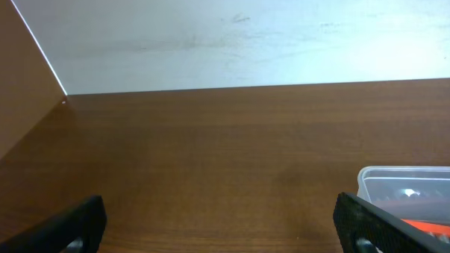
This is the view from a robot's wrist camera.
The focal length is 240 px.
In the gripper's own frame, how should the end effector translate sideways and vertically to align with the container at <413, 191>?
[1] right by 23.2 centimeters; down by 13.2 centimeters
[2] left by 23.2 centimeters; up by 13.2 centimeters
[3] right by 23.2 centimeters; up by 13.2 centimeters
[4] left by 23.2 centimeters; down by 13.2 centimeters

[1]

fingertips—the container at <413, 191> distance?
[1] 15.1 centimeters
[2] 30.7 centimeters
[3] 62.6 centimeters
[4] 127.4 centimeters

[2]

